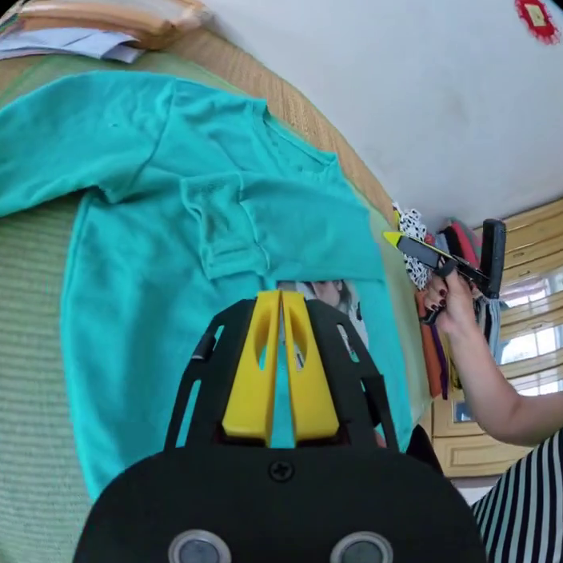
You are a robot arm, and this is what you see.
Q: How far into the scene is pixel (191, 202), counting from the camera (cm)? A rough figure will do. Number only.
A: 26
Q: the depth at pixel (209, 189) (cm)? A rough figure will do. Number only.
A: 28
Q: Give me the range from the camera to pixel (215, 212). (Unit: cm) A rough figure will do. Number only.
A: 28
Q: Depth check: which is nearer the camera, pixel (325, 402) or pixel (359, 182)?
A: pixel (325, 402)
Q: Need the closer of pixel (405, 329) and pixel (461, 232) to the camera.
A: pixel (405, 329)
